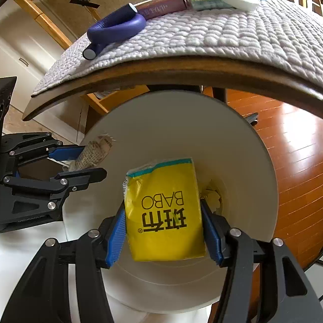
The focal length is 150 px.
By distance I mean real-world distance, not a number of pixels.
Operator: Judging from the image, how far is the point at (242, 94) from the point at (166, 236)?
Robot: ~51.0 in
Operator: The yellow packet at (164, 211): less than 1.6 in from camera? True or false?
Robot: false
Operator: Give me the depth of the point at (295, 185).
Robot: ~27.0 in
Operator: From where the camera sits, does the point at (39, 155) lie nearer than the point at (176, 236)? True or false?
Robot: false
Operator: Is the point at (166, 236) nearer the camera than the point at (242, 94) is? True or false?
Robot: true
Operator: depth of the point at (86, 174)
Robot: ~4.8 in
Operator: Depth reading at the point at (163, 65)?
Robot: ~3.2 in
